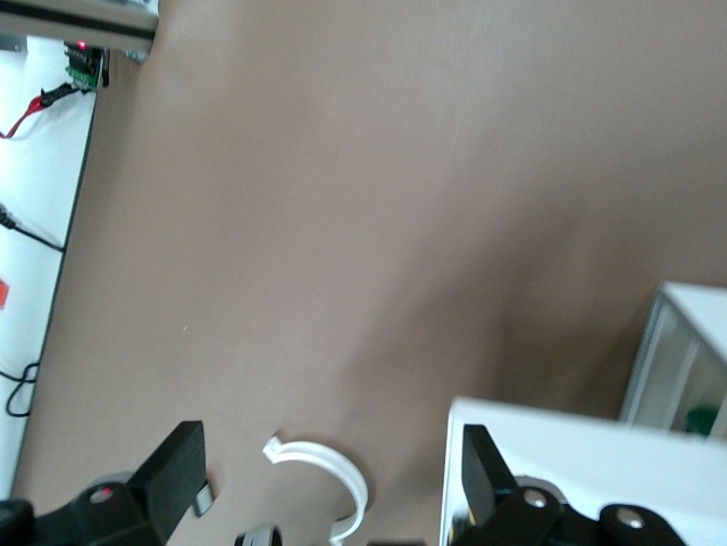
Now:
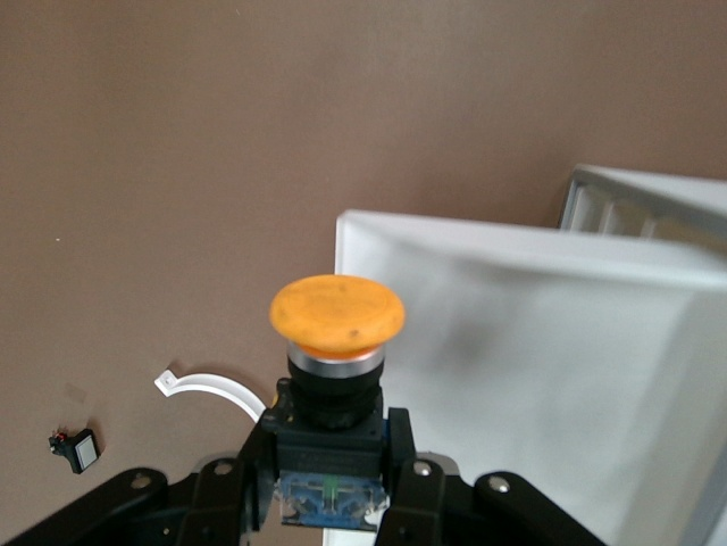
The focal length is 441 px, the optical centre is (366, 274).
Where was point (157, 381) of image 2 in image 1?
[265, 449]
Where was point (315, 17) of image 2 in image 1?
[412, 156]
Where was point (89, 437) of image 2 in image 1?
[206, 487]
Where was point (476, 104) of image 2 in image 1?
[563, 228]
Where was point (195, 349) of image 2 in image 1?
[299, 422]
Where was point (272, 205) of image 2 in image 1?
[370, 308]
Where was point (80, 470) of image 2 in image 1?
[199, 515]
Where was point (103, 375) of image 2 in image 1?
[219, 437]
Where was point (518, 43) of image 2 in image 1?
[604, 177]
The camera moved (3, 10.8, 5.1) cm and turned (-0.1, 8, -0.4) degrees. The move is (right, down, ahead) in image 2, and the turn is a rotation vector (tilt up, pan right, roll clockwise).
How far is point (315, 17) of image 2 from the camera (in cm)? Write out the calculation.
In image 1: (412, 156)
Lens distortion: small
With the camera's turn undone = (412, 156) rotated by (0.1, -8, 0.4) degrees = (351, 156)
Shift in y = 156 - 17 = 139 px
Pixels from centre = 156 - 274 = -118 px
Depth = (focal length · move down - pixels from centre · move ahead) / shift = (441 · 10.8 - (-118) · 5.1) / 139 = (4762.8 - (-601.8)) / 139 = 5364.6 / 139 = 38.6 cm
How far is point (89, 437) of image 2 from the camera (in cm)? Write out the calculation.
In image 1: (206, 487)
Lens distortion: small
With the camera's turn undone = (206, 487) rotated by (0.1, -8, 0.4) degrees = (131, 498)
Shift in y = 498 - 437 = 61 px
Pixels from centre = 498 - 274 = 224 px
Depth = (focal length · move down - pixels from centre · move ahead) / shift = (441 · 10.8 - 224 · 5.1) / 61 = (4762.8 - 1142.4) / 61 = 3620.4 / 61 = 59.4 cm
